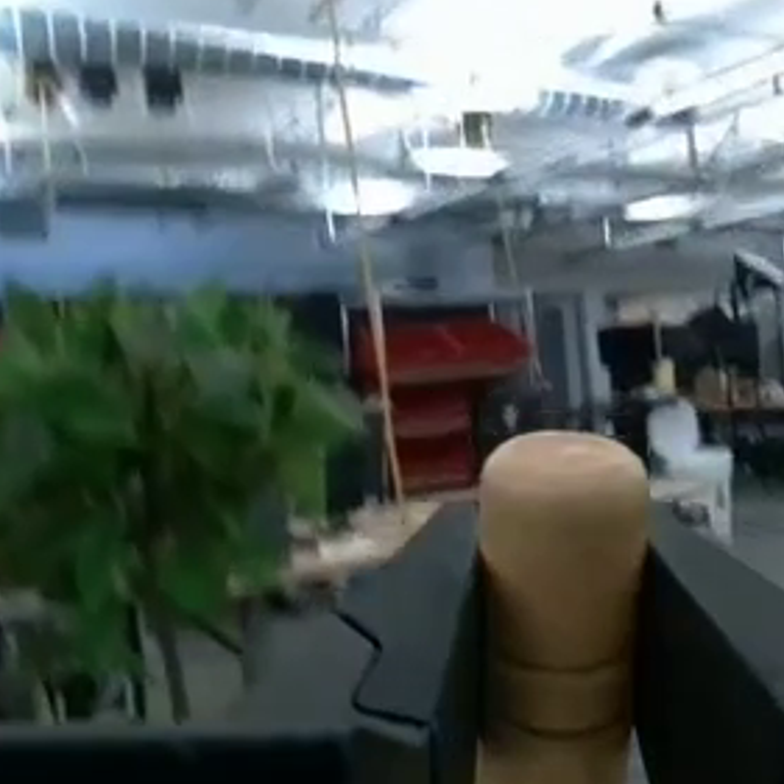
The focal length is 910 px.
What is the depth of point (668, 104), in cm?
510.1
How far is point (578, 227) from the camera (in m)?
5.704
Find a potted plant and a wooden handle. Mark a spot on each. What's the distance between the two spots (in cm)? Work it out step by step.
Potted plant: at (104, 447), depth ≈ 37.4 cm
Wooden handle: at (564, 481), depth ≈ 9.0 cm
Difference across the image ≈ 15.7 cm
Depth difference = 37.4 − 9.0 = 28.4 cm
Distance = √(difference across the image² + depth difference²) = √(15.7² + 28.4²) = 32.5 cm
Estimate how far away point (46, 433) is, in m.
0.364
